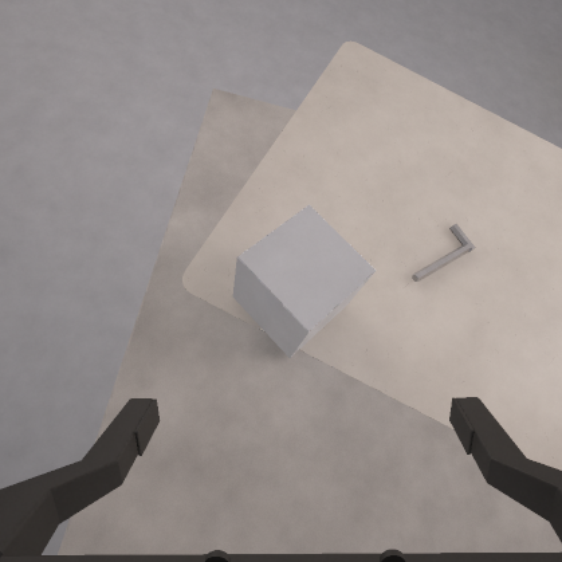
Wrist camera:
I want the depth gap: how far behind the surface at [374, 425] is the surface at [124, 134]?
[A] 457 mm
[B] 243 mm
[C] 859 mm
[D] 129 mm
Answer: C
I want the depth gap: how far behind the hex key near [448, 256] is the surface at [105, 204]?
[A] 687 mm
[B] 323 mm
Answer: A
I want the depth gap: how far behind the box near [298, 279] is the surface at [281, 91]?
[A] 755 mm
[B] 1528 mm
[C] 1074 mm
[D] 531 mm
Answer: C
I want the depth gap: how far behind the surface at [282, 239] is the surface at [120, 146]?
[A] 1377 mm
[B] 876 mm
Answer: B
From this vantage point, how far off is the surface at [189, 502]?
[A] 196 mm
[B] 313 mm
[C] 500 mm
[D] 798 mm
Answer: B
The box near [298, 279] is how far from the hex key near [448, 256]?
[A] 117 mm
[B] 209 mm
Answer: B
Please determine how far apart the surface at [105, 204] and the surface at [120, 146] are.
[A] 197 mm
[B] 383 mm
[C] 745 mm
Answer: A
